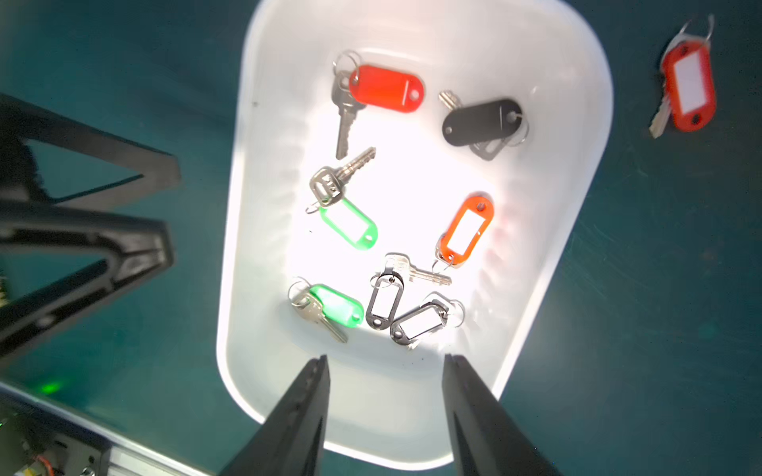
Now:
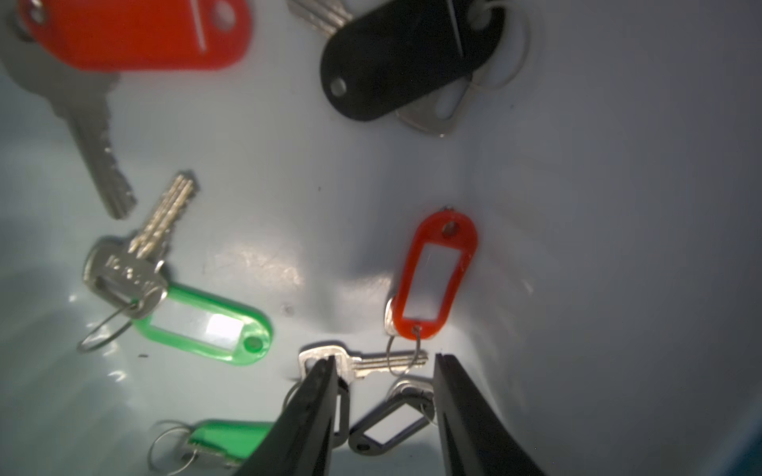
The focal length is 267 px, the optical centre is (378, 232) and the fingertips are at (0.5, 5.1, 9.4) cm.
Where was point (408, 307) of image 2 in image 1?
[450, 242]
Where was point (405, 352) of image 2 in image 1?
[440, 275]
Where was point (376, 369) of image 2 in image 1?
[421, 279]
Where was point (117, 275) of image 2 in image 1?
[325, 184]
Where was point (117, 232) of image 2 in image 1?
[333, 166]
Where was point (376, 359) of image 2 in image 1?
[423, 273]
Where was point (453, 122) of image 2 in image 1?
[493, 156]
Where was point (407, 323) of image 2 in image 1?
[447, 251]
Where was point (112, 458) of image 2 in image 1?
[274, 282]
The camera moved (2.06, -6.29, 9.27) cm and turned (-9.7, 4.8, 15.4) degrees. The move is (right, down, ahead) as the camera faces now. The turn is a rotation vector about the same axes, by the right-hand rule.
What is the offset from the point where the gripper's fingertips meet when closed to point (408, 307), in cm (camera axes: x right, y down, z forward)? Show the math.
Match in image 1: (450, 242)
Lens distortion: small
Corrected for the turn = (450, 242) rotated by (9.7, -4.8, -15.4) degrees = (422, 181)
Parallax in y = 181 - 307 = -126 px
Pixels from centre = 181 - 232 = -51 px
Depth = (focal length × move down - pixels from centre × move ahead) / parallax = (267 × (-6.29) - (-51) × 9.27) / (-126) = (-1679.43 - (-472.77)) / (-126) = -1206.66 / (-126) = 9.6 cm
Right of the camera ≈ 1.1 cm
Down from the camera ≈ 2.5 cm
Offset = (right, down, depth) - fingertips = (1.1, 2.5, 9.6) - (0.5, 5.1, 9.4) = (0.6, -2.6, 0.2) cm
Between the fingers? no
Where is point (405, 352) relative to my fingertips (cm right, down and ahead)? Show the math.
Match in image 1: (440, 275)
Lens distortion: small
Corrected for the turn = (440, 275) rotated by (9.7, -4.8, -15.4) degrees = (420, 215)
Parallax in y = 215 - 352 = -137 px
Pixels from centre = 215 - 232 = -17 px
Depth = (focal length × move down - pixels from centre × move ahead) / parallax = (267 × (-6.29) - (-17) × 9.27) / (-137) = (-1679.43 - (-157.59)) / (-137) = -1521.84 / (-137) = 11.1 cm
Right of the camera ≈ 1.1 cm
Down from the camera ≈ 4.6 cm
Offset = (right, down, depth) - fingertips = (1.1, 4.6, 11.1) - (0.5, 5.1, 9.4) = (0.6, -0.5, 1.7) cm
Between the fingers? no
